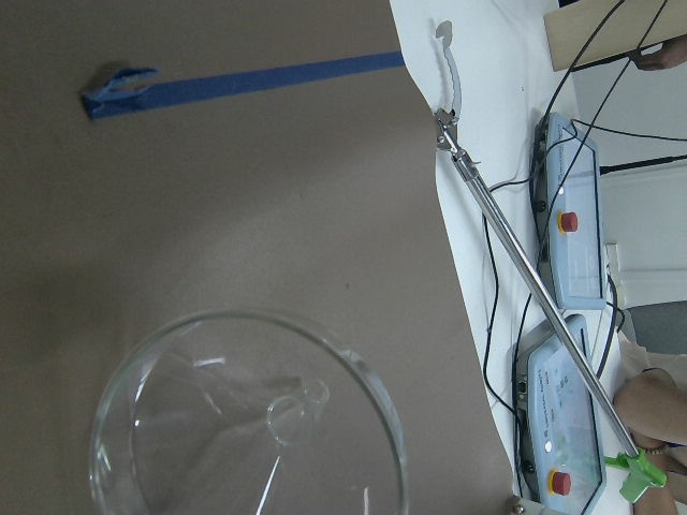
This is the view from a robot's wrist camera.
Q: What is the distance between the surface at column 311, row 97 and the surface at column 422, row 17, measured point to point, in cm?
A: 34.4 centimeters
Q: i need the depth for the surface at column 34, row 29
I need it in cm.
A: 18.1 centimeters
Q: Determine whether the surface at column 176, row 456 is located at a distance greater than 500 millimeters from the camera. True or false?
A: false
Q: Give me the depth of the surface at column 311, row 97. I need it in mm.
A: 279 millimeters
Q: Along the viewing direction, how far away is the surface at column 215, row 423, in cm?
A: 22.3 centimeters
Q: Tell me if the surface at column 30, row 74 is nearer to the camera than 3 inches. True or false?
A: false
